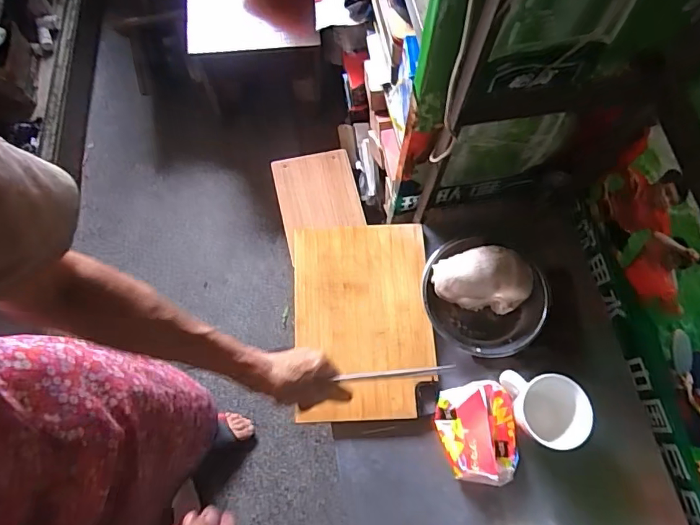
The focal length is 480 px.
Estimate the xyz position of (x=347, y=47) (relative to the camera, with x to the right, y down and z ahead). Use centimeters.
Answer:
(-0.5, -52.6, 118.1)

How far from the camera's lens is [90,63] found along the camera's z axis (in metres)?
1.611

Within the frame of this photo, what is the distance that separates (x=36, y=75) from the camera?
60.06 inches

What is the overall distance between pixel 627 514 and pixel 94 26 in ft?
6.501

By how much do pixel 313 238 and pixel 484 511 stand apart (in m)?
0.510

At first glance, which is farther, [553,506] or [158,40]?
[158,40]

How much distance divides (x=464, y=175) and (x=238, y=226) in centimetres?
75.9

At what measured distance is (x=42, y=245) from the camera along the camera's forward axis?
0.312m

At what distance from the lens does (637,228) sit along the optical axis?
781 millimetres

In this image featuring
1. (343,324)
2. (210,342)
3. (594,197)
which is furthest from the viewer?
(594,197)

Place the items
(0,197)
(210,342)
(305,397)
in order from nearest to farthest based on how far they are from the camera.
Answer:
(0,197) → (210,342) → (305,397)

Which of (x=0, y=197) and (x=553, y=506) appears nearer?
(x=0, y=197)

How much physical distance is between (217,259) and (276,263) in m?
0.191

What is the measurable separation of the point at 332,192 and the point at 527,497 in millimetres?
795

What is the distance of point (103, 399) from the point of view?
511mm

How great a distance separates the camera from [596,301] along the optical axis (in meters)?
0.910

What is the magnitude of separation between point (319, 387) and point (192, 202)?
1100mm

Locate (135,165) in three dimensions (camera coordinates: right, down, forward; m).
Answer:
(-0.682, -0.308, 1.531)

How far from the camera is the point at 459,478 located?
0.716 meters

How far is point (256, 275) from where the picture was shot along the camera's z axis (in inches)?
54.04

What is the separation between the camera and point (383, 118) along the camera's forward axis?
1042 mm

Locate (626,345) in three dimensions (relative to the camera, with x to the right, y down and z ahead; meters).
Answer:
(0.499, 0.150, 0.870)

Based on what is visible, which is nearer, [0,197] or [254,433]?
[0,197]
